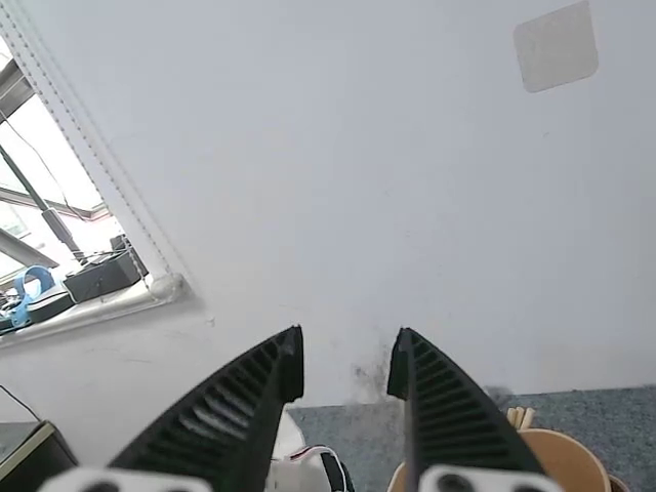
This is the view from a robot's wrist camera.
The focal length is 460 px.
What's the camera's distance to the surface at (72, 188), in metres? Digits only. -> 0.964
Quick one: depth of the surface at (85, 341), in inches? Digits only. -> 33.7
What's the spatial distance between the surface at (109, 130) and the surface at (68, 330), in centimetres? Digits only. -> 45.1
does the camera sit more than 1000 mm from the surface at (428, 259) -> no
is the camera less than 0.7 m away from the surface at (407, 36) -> yes
